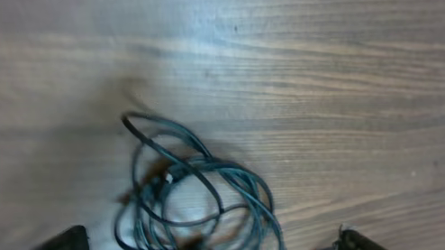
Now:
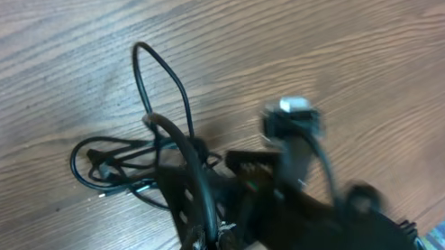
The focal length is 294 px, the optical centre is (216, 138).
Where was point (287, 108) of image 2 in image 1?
moved
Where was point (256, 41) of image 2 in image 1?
[438, 8]
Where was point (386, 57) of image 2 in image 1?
out of view
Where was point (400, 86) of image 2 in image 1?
out of view
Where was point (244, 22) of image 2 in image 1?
out of view
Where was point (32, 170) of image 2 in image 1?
[108, 73]
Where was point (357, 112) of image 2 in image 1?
out of view
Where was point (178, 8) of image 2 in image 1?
out of view
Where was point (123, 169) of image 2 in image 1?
moved
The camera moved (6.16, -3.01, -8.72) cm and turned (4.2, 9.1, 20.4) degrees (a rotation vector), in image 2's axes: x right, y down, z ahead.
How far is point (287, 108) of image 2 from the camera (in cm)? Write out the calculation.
In image 1: it moved, so can't triangulate
Depth ≈ 22.6 cm
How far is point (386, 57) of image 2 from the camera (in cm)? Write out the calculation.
In image 1: out of view, so can't triangulate
Depth ≈ 52.0 cm
